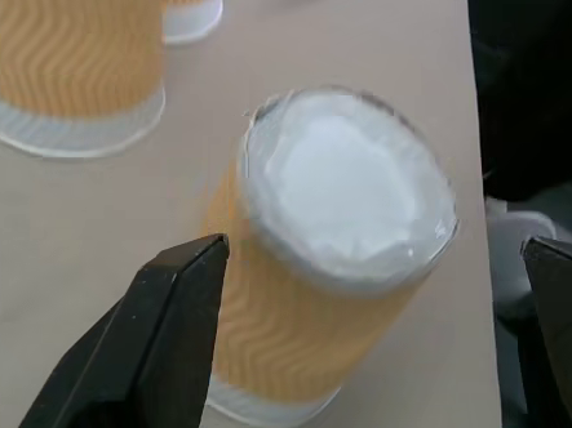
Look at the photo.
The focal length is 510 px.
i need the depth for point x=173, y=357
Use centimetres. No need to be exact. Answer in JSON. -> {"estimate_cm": 7}
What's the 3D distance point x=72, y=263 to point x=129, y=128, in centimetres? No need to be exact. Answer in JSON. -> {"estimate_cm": 6}
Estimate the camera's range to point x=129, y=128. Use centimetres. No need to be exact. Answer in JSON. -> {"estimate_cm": 21}
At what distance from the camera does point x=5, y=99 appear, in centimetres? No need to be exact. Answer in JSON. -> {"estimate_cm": 18}
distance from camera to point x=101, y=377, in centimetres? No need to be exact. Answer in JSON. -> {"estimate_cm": 6}
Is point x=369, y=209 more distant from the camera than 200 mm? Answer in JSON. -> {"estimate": false}
